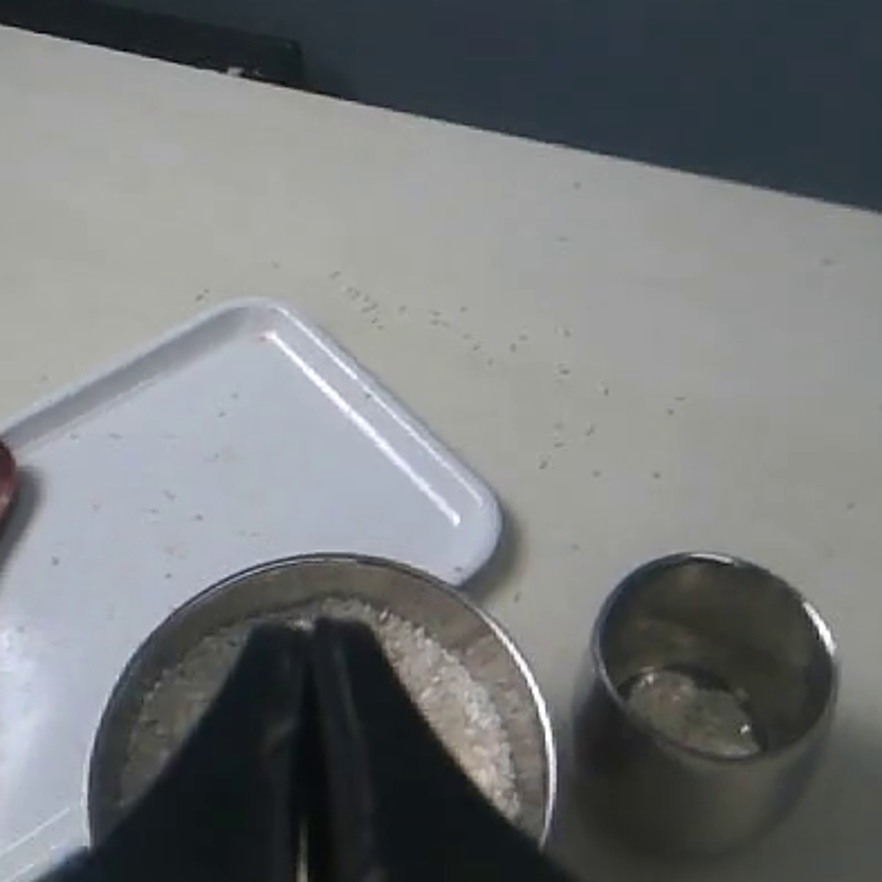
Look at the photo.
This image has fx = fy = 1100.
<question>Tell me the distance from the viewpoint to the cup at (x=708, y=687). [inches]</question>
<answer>14.7 inches</answer>
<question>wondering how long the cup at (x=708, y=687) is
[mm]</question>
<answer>96 millimeters</answer>
